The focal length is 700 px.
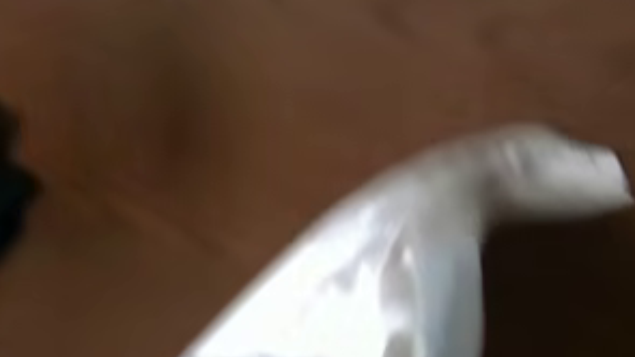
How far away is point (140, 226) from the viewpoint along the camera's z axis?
0.552 m

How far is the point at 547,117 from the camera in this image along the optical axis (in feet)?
1.641

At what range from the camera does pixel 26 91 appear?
0.653 meters

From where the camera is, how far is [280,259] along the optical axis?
50.6cm

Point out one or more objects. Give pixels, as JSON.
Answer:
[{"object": "white T-shirt", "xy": [369, 312]}]

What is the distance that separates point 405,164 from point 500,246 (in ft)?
0.314

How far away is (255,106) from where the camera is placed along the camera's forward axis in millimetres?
578

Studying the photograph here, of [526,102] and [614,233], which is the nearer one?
[614,233]

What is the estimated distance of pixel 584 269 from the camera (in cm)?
43.8

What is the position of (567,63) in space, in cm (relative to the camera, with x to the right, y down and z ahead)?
(19.3, -8.9, 51.6)

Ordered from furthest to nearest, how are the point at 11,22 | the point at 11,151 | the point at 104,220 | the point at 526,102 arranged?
the point at 11,22 > the point at 11,151 > the point at 104,220 > the point at 526,102

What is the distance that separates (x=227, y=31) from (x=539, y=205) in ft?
1.031

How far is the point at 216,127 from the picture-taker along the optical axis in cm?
57.8

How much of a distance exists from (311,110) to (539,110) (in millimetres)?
178

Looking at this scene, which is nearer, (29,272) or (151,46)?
(29,272)

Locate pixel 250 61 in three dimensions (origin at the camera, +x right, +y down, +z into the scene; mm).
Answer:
(-53, -98, 602)

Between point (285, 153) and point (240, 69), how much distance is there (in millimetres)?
98

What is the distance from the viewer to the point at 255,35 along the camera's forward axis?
614mm
